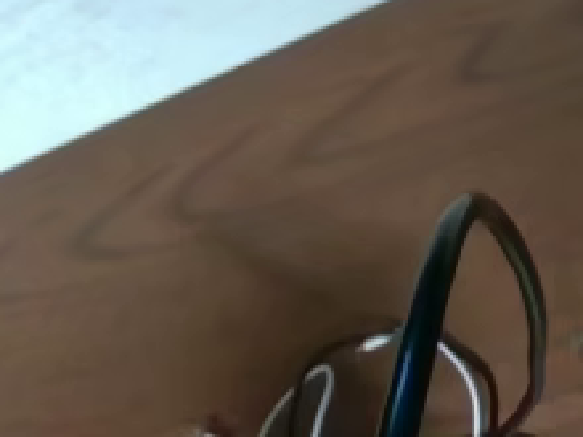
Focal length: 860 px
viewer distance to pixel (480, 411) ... 19.9 in
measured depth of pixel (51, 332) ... 26.8 in
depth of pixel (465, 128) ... 23.3 in
